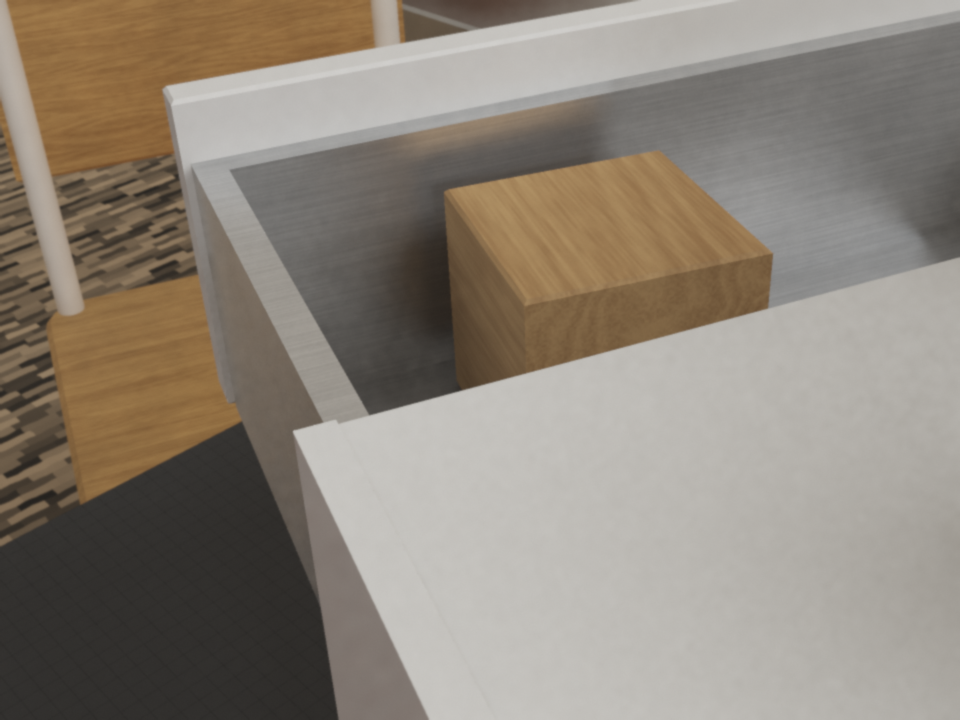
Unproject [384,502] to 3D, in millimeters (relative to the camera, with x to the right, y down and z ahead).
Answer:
(-12, 19, 165)

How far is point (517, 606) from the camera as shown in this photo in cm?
14.8

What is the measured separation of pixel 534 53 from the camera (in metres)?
0.337

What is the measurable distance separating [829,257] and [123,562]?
37.5 centimetres

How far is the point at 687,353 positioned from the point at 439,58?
16.3 centimetres

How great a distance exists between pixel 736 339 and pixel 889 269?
22.6 centimetres

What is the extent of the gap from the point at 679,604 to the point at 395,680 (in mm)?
34

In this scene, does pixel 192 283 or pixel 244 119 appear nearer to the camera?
pixel 244 119

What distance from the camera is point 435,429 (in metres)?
0.178

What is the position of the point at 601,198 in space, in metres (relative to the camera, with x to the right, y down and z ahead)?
(0.030, -0.040, 0.316)

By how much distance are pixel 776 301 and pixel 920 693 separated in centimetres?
26.1

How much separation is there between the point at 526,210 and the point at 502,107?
40mm

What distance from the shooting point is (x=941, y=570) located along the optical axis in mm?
150

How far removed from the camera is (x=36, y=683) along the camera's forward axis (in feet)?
1.807

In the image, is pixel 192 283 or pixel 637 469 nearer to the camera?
pixel 637 469

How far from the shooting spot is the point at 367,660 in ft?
0.542

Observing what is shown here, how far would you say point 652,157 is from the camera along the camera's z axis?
0.334 m

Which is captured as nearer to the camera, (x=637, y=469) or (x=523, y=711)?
(x=523, y=711)

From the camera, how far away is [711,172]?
14.56 inches

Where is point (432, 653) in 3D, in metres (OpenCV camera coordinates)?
(-0.005, 0.033, 0.142)

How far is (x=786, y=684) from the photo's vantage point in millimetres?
137

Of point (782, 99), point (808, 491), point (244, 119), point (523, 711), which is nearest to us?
point (523, 711)

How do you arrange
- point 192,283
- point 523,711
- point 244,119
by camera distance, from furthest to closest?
point 192,283 → point 244,119 → point 523,711
